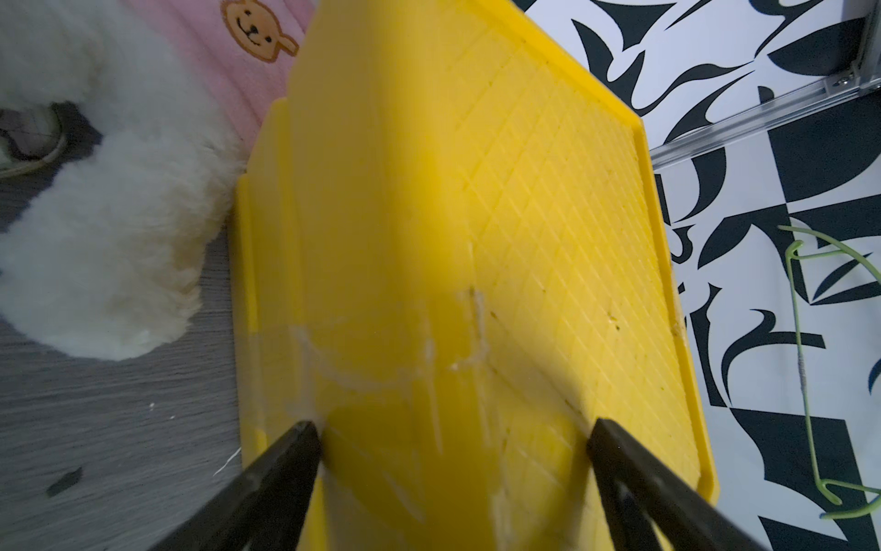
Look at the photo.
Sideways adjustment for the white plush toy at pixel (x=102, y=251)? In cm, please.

15.3 cm left

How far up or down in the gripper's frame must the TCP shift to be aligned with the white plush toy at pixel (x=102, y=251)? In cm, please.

3.2 cm up

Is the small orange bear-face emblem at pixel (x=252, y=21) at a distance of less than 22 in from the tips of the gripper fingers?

yes

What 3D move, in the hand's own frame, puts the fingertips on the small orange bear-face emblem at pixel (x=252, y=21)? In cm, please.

11.5 cm left, 12.6 cm up, 15.8 cm forward

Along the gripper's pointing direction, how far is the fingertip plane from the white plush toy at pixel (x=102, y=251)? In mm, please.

around 61 mm

